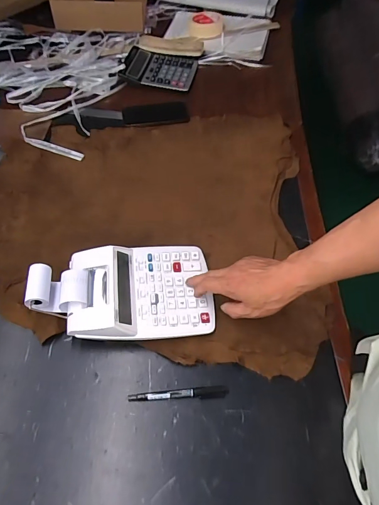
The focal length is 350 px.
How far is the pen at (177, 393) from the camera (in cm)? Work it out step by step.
Edge pixels: (127, 396), (228, 391)
Actual size parallel to the image plane ≈ 14.2 cm
Apparent size = √((228 - 127)² + (396 - 391)²) = 101 px
Distance from the camera = focal length × actual size / apparent size = 350 × 14.2 / 101 = 49.2 cm
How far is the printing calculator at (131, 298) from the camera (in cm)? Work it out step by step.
Edge pixels: (24, 297), (214, 298)
Actual size parallel to the image plane ≈ 29.4 cm
Apparent size = √((214 - 24)² + (298 - 297)²) = 190 px
Distance from the camera = focal length × actual size / apparent size = 350 × 29.4 / 190 = 54.2 cm
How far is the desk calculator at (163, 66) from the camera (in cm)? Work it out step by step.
Edge pixels: (123, 62), (195, 76)
Actual size parallel to the image plane ≈ 19.3 cm
Apparent size = √((195 - 123)² + (76 - 62)²) = 73 px
Distance from the camera = focal length × actual size / apparent size = 350 × 19.3 / 73 = 92.5 cm
